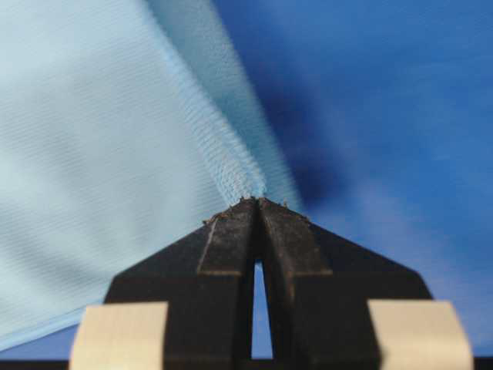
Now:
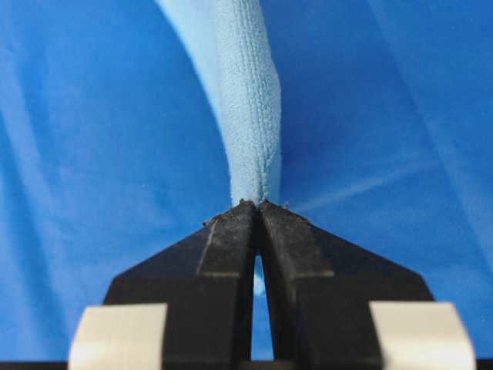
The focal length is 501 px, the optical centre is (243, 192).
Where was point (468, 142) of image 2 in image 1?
[381, 130]
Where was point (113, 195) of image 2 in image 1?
out of view
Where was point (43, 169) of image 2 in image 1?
out of view
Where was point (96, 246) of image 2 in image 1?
out of view
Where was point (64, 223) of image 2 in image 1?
out of view
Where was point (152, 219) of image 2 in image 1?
out of view
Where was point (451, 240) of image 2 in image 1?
hidden
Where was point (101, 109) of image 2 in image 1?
out of view
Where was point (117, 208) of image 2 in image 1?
out of view
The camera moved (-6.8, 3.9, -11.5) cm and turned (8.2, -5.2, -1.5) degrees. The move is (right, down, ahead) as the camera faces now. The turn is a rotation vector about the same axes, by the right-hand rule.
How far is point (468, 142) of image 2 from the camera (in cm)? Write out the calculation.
In image 1: (381, 130)
Lens distortion: small
Without the rotation = (381, 130) rotated by (-8.2, 5.2, 1.5) degrees = (431, 206)
Disparity in y = 206 - 142 = 64 px
Pixels from centre = 206 - 192 = 14 px
Depth = (focal length × move down - pixels from centre × move ahead) / disparity = (501 × 3.9 - 14 × (-11.5)) / 64 = (1953.9 - (-161)) / 64 = 2114.9 / 64 = 33.0 cm
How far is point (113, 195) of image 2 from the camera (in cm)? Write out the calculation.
In image 1: out of view, so can't triangulate
Depth by eye ≈ 33.9 cm
